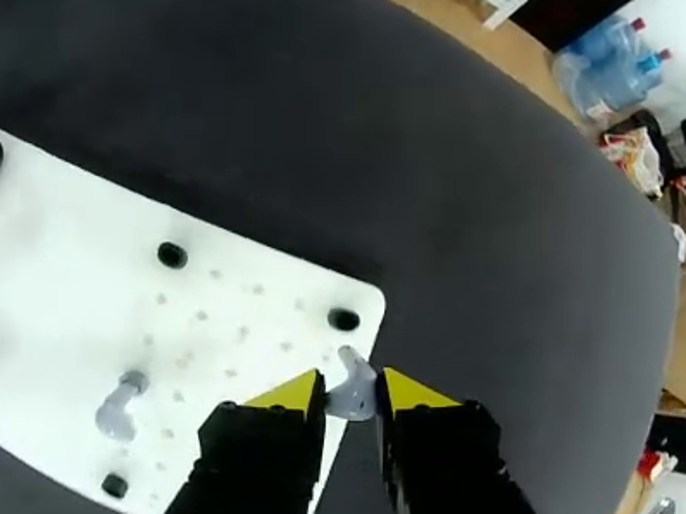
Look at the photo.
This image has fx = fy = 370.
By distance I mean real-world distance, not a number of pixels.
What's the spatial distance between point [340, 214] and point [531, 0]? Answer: Close to 162.8 cm.
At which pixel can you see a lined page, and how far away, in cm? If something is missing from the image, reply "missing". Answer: missing
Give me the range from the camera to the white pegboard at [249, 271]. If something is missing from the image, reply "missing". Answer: About 15.8 cm from the camera.
